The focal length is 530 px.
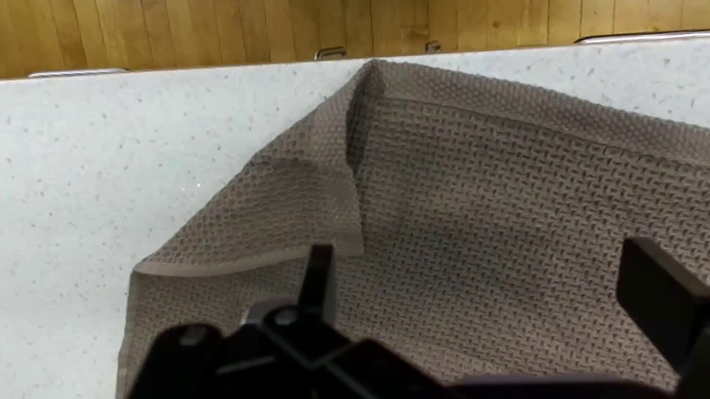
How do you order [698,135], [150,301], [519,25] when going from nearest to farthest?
[698,135], [150,301], [519,25]

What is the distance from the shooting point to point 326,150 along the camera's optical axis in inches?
9.93

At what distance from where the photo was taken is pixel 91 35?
4.183 ft

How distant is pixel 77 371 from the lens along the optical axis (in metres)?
0.38

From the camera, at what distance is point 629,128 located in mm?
238

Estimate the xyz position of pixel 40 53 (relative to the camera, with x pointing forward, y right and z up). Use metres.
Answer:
(1.326, -0.765, 0.355)

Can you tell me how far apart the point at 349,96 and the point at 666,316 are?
0.16m

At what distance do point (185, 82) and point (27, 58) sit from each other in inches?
51.01

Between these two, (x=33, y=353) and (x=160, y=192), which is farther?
(x=33, y=353)

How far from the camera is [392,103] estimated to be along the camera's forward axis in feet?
0.85

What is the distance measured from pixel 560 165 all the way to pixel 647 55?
61 millimetres

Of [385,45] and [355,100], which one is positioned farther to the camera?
[385,45]

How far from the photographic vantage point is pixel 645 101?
0.24 meters

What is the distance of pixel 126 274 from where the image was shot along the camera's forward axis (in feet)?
1.12

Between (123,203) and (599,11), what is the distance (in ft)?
3.12

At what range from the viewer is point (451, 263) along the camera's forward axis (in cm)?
28.2

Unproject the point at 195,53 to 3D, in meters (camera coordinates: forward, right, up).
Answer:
(1.221, -0.362, 0.331)

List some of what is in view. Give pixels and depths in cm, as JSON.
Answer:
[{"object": "towel", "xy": [490, 186], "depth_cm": 26.4}]
